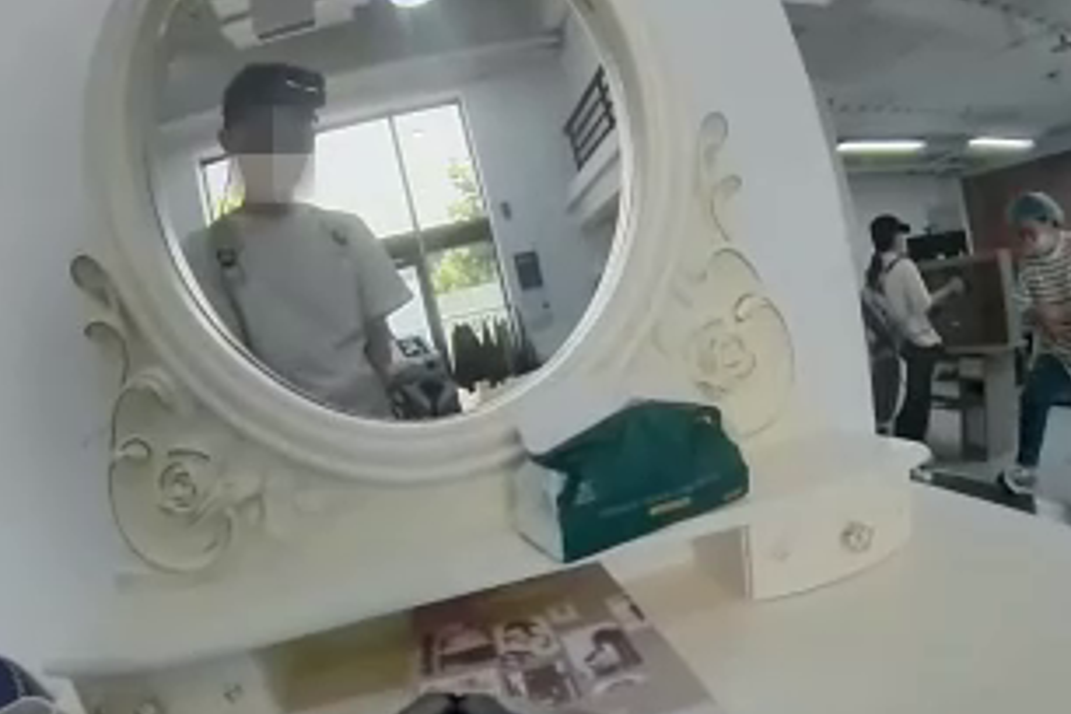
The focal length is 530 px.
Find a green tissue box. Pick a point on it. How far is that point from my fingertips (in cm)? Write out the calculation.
Where the fingertips would meet: at (436, 669), depth ≈ 10.7 cm
Green tissue box: at (628, 474), depth ≈ 33.2 cm
Ahead = object depth − fingertip depth = 33.2 − 10.7 = 22.5 cm
Right of the fingertips ≈ 10.9 cm
Down from the fingertips ≈ -1.9 cm
Straight-line distance = √(ahead² + right² + down²) = √(22.5² + 10.9² + (-1.9)²) = 25.1 cm
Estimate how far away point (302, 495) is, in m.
0.445
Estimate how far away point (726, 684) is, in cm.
29.1
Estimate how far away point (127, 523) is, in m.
0.433
